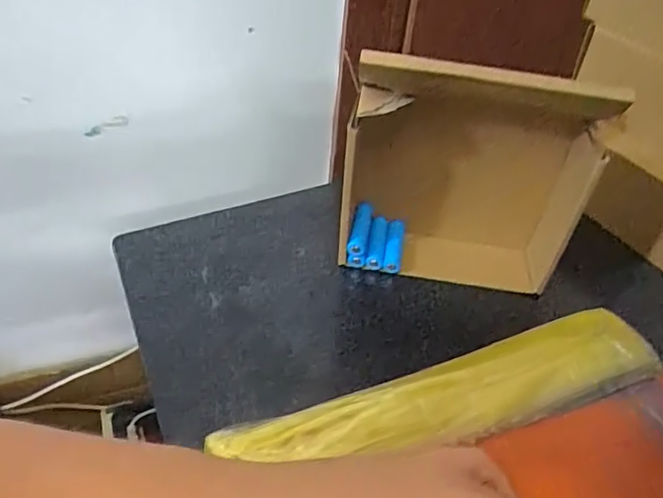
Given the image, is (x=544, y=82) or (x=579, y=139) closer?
(x=544, y=82)

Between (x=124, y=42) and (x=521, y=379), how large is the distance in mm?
446

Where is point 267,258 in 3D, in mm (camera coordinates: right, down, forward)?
(-51, 7, 454)

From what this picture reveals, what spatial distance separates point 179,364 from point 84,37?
0.991 feet

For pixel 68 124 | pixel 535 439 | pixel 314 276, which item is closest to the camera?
pixel 535 439

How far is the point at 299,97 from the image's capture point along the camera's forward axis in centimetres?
68.0

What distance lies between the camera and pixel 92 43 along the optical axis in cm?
50.5

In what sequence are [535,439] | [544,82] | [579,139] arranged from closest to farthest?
[535,439] < [544,82] < [579,139]

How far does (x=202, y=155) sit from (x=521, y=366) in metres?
0.557

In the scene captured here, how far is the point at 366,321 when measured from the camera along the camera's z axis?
43.1 cm

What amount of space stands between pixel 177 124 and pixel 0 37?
0.207m

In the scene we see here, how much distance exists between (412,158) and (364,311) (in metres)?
0.127

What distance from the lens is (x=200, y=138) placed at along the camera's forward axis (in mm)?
696

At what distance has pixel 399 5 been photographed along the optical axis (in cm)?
65.5

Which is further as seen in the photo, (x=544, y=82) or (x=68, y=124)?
(x=68, y=124)

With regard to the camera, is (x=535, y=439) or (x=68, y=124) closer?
(x=535, y=439)

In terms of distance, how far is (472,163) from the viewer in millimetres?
441

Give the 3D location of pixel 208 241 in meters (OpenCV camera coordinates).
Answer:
(-0.102, -0.006, 0.468)

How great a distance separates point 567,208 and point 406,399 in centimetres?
22.6

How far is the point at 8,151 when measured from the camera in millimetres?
636

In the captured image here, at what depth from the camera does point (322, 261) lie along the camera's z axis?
1.504ft

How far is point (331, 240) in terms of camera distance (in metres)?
0.469

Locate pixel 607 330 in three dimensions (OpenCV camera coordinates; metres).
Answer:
(0.134, 0.040, 0.275)
